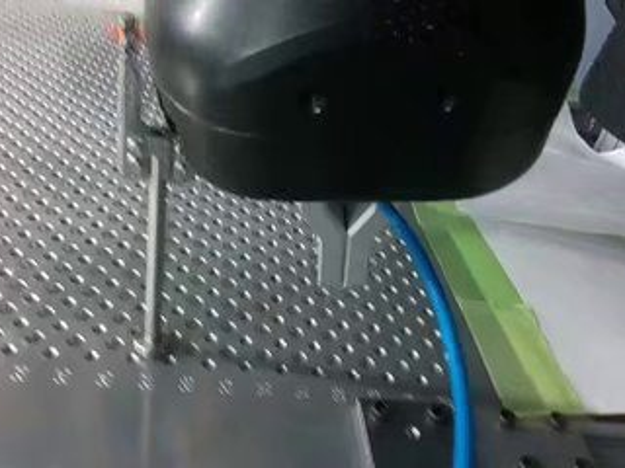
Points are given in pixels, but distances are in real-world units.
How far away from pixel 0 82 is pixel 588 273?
546mm

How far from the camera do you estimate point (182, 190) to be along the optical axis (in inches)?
18.04

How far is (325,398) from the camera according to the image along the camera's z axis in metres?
0.31

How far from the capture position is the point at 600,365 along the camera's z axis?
0.38 metres

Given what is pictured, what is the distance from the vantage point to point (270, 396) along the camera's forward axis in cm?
30.4

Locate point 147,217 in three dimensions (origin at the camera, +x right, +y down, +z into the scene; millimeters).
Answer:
(-117, -12, 419)

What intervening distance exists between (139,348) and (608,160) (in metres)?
0.67

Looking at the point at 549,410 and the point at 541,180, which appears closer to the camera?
the point at 549,410

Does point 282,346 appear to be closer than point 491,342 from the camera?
Yes

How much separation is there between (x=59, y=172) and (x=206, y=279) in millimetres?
162

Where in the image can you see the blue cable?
(446, 330)

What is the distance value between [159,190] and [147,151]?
2.0 cm

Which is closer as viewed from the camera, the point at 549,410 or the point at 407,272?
the point at 549,410

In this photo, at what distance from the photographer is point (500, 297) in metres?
0.42

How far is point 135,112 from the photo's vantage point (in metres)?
0.24

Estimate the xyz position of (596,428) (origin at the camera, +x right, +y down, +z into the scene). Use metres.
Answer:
(0.160, 0.110, 0.337)

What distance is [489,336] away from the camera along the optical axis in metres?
0.38

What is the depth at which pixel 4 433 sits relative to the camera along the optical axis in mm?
258
